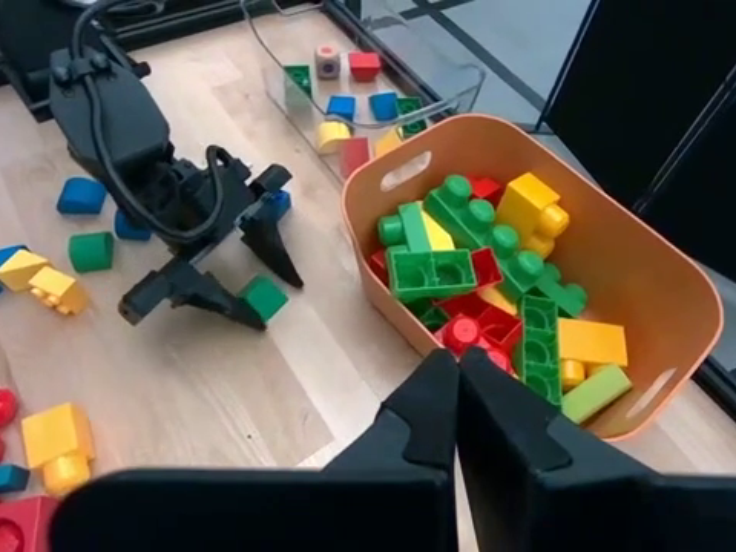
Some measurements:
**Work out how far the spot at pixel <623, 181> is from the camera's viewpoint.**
In camera coordinates, the spot at pixel <623, 181> has a depth of 156.1 cm.

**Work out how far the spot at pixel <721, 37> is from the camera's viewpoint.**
The distance from the camera to the spot at pixel <721, 37> comes out to 111.5 cm.

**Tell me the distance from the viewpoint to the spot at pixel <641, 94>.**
The estimated depth of the spot at pixel <641, 94> from the camera is 138.1 cm.

